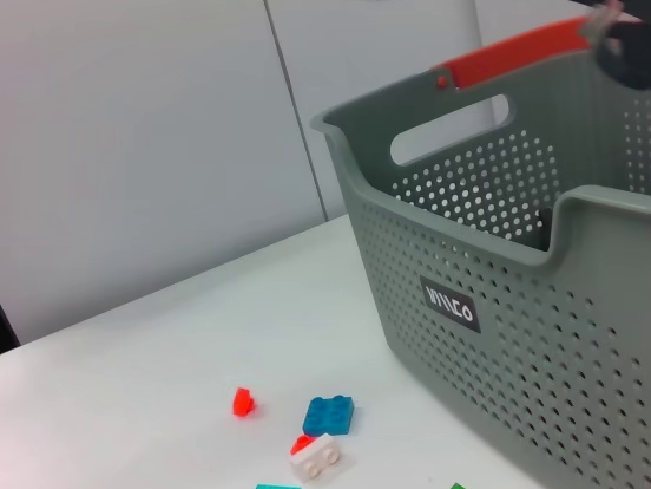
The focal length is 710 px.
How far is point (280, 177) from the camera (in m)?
0.86
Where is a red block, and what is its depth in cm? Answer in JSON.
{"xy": [243, 401], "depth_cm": 54.5}
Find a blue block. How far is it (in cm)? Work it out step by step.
Position in the image: (329, 415)
Edge pixels: (306, 416), (352, 416)
Apparent size = 352 - 306 = 46 px
Real size ≈ 3.3 cm
Depth = focal length * real size / apparent size = 710 * 3.3 / 46 = 50.9 cm
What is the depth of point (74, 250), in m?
0.81
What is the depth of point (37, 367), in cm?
72.8
